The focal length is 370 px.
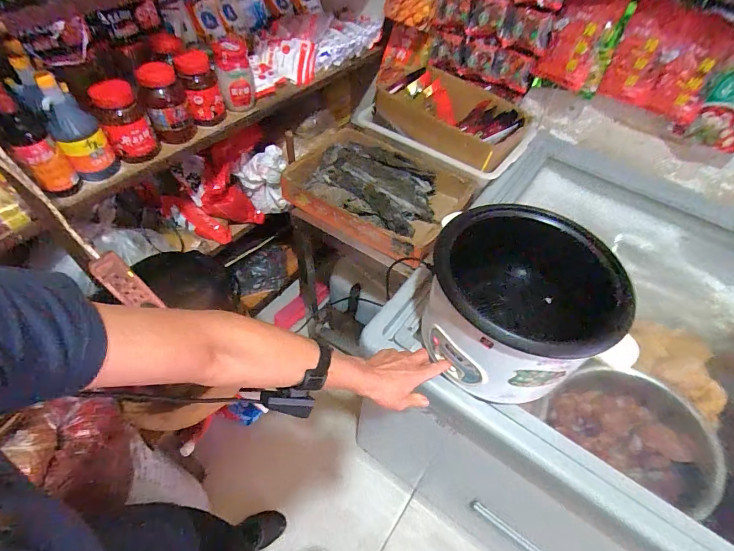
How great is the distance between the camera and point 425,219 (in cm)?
100.3

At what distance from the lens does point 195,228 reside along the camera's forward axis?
1.162 m

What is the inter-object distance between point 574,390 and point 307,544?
3.048 feet

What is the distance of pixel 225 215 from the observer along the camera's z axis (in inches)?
46.58

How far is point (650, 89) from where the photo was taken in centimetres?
94.5

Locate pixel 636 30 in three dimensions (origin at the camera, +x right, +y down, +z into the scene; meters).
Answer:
(0.633, -0.576, 0.877)

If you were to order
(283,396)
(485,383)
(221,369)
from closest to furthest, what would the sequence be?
(221,369) < (283,396) < (485,383)

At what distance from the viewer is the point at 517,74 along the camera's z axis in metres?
1.076

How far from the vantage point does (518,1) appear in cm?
95.6

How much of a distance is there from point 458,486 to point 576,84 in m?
1.258

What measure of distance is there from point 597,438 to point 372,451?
0.710m

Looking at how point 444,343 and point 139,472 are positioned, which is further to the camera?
point 139,472

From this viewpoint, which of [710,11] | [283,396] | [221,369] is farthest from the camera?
[710,11]

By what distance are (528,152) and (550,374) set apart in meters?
0.760

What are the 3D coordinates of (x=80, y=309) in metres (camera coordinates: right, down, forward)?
(-0.217, 0.026, 0.282)

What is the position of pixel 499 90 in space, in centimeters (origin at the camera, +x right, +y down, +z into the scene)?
(39.9, -55.7, 112.5)

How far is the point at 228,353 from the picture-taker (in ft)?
1.338

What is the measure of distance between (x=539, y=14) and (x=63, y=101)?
43.49 inches

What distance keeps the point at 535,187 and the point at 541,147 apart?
0.415ft

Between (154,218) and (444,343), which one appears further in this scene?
(154,218)

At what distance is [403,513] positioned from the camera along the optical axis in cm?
121.4

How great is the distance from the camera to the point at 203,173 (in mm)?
1147

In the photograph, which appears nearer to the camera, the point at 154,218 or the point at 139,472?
the point at 139,472
